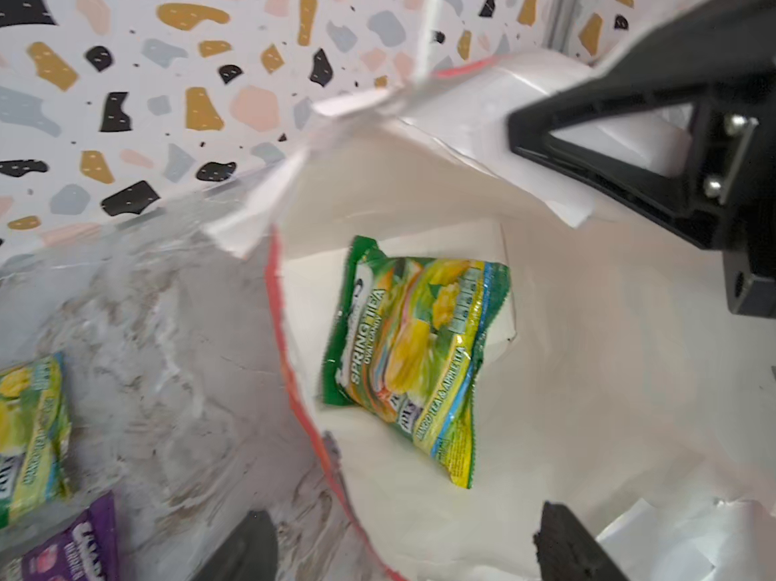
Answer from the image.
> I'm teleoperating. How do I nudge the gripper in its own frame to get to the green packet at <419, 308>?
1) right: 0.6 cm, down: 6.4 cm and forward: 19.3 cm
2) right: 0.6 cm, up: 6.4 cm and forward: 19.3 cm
1)
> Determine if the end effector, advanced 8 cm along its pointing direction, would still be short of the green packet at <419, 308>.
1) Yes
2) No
1)
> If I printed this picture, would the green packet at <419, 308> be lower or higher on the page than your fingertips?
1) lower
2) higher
2)
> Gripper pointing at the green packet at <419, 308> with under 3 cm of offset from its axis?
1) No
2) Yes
1)
